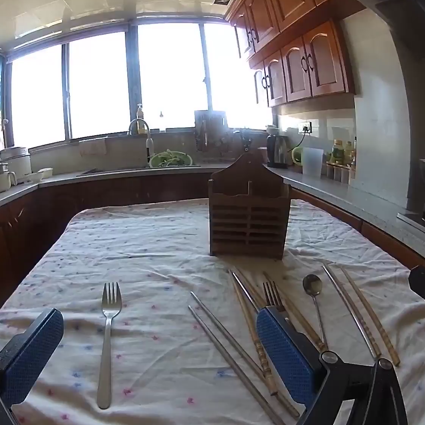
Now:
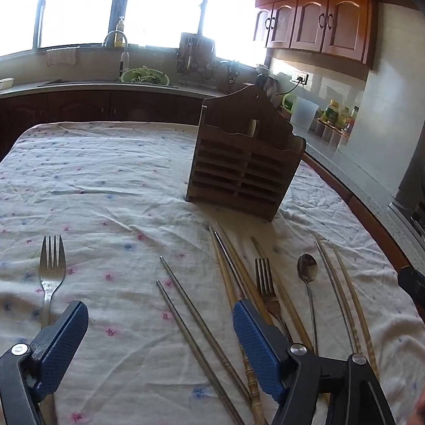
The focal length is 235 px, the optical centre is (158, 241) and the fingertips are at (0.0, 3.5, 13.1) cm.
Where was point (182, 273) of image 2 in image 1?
[207, 300]
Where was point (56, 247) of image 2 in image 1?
[114, 290]
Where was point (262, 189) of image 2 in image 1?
[266, 234]
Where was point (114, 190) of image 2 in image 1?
[155, 254]
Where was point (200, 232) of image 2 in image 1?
[221, 274]
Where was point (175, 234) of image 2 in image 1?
[202, 277]
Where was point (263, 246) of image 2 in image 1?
[273, 276]
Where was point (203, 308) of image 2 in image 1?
[224, 320]
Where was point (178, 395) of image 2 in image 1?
[205, 375]
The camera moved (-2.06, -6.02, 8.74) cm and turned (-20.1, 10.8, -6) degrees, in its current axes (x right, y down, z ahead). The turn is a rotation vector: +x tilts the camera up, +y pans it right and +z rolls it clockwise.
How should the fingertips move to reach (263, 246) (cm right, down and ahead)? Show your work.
Same point in image 1: (273, 276)
Lens distortion: too large to triangulate
Estimated depth ≈ 28.7 cm
Right of the camera ≈ 13.9 cm
Down from the camera ≈ 0.6 cm
Offset = (right, down, depth) − fingertips = (13.9, 0.6, 28.7) − (0.0, 3.5, 13.1) = (13.9, -2.9, 15.6) cm
Would closing now pinch that exact spot? no
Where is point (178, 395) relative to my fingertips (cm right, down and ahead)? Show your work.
Same point in image 1: (205, 375)
Lens distortion: large, but it mostly cancels out here
Without the rotation = (205, 375) rotated by (20.1, -10.8, 6) degrees = (149, 281)
Disparity in y = 281 − 395 = -114 px
Pixels from centre = 281 − 241 = 40 px
Depth = (focal length × move down − pixels from centre × move ahead) / disparity = (235 × (-6.02) − 40 × 8.74) / (-114) = (-1414.7 − 349.6) / (-114) = -1764.3 / (-114) = 15.5 cm
Right of the camera ≈ 1.6 cm
Down from the camera ≈ 12.1 cm
Offset = (right, down, depth) − fingertips = (1.6, 12.1, 15.5) − (0.0, 3.5, 13.1) = (1.6, 8.6, 2.4) cm
Would closing now pinch that exact spot? no
